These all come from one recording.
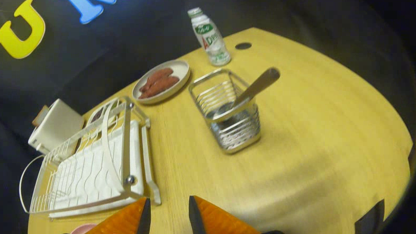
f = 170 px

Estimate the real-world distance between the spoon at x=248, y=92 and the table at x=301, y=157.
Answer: 13.0 cm.
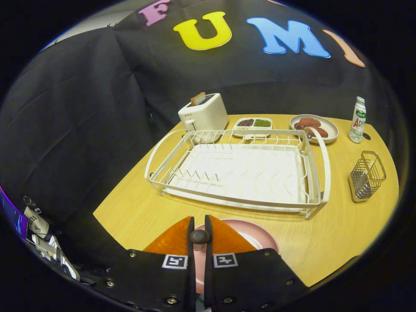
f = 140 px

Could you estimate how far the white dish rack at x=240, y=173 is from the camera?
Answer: 37.8 cm.
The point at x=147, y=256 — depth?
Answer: 5.9 cm.
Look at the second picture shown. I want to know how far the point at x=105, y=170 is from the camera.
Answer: 73.8 cm.
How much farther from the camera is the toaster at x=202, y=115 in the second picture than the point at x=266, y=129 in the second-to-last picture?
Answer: 19.8 cm.
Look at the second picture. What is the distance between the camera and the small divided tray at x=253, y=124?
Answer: 58.2 cm.
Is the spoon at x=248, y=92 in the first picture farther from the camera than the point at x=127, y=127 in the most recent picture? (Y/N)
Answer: N.
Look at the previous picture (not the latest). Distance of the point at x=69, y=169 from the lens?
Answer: 37.9 cm.
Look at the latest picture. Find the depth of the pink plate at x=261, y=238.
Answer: 20.2 cm.
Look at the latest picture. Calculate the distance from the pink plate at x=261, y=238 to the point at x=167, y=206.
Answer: 25.3 cm.
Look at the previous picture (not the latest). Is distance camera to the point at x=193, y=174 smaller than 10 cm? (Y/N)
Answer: N.
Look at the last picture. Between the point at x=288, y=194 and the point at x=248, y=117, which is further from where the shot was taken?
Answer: The point at x=248, y=117.
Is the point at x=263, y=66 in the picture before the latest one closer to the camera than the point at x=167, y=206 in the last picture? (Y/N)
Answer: N.
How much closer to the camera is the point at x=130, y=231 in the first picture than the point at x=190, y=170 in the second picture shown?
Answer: 36.7 cm.
